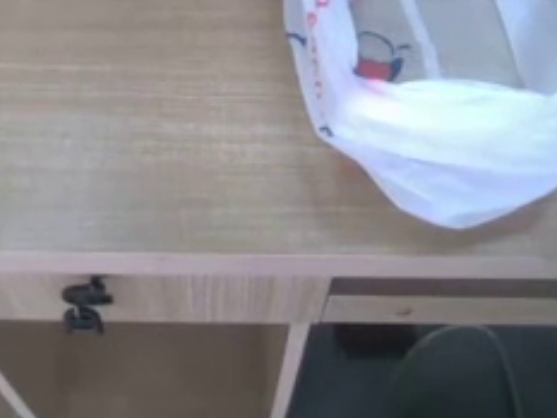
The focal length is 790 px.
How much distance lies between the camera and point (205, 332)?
1.017 m

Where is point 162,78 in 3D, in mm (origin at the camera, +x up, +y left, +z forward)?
(80, 74, 486)

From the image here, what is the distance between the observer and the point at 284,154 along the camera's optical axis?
466mm

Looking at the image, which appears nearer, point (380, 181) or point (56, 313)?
point (380, 181)

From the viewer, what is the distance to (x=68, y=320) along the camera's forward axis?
486 millimetres

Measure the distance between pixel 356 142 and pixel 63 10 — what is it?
0.736 feet

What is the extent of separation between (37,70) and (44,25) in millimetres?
38

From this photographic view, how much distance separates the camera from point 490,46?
1.692 ft

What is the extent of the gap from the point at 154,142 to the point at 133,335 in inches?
23.08

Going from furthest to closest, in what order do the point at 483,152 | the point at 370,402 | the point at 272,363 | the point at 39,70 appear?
the point at 370,402, the point at 272,363, the point at 39,70, the point at 483,152

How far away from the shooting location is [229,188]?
17.78 inches

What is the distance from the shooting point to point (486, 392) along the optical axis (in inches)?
44.20

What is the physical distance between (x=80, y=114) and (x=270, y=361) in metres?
0.482

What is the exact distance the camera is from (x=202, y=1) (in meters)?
0.520

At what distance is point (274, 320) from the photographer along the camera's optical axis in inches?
22.25

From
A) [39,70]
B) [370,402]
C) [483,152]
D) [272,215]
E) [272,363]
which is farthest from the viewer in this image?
[370,402]

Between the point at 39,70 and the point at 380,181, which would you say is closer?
the point at 380,181

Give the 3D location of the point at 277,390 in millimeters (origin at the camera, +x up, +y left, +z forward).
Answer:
(-175, 5, 793)

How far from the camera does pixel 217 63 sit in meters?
0.495

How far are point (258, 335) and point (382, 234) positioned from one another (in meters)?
0.600

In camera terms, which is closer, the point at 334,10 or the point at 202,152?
the point at 334,10

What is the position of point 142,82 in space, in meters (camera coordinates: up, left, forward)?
(0.076, 0.085, 0.483)

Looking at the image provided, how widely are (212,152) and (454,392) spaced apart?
761mm
